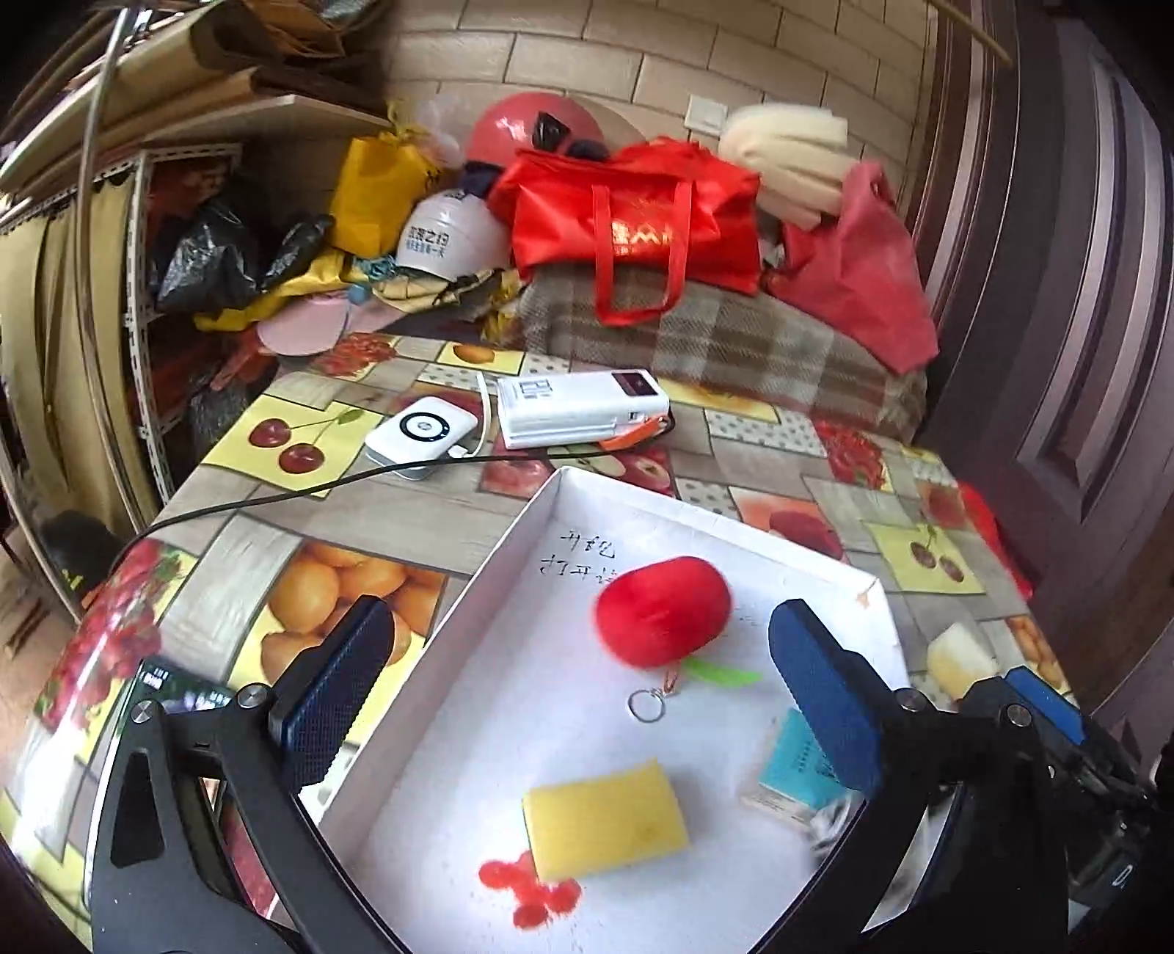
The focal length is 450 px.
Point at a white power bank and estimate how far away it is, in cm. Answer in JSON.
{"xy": [580, 408], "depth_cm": 38.1}
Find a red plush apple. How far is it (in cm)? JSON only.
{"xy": [661, 610], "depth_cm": 19.1}
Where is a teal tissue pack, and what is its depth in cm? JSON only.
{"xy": [797, 771], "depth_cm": 15.8}
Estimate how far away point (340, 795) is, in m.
0.11
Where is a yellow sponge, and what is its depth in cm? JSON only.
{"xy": [606, 819], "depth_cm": 13.3}
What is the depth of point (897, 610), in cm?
30.5
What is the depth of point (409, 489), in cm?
30.9
